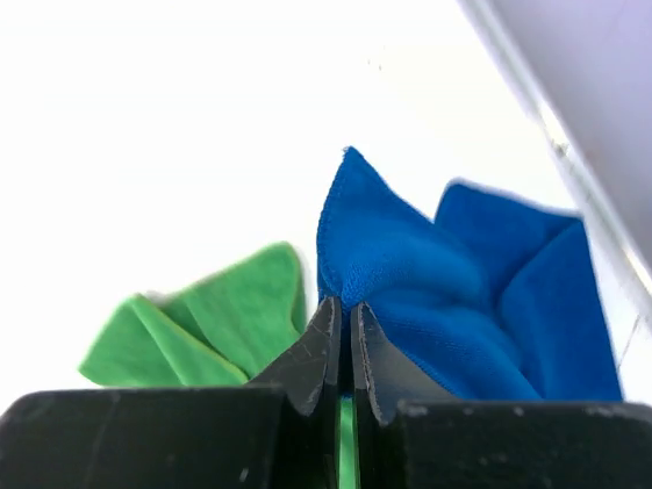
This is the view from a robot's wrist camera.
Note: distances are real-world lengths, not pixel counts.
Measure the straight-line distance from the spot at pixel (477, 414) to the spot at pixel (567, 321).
About 39.9 cm

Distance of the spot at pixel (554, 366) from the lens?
About 36.5 cm

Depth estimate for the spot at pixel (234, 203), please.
About 40.8 cm

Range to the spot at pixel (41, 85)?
About 43.0 cm

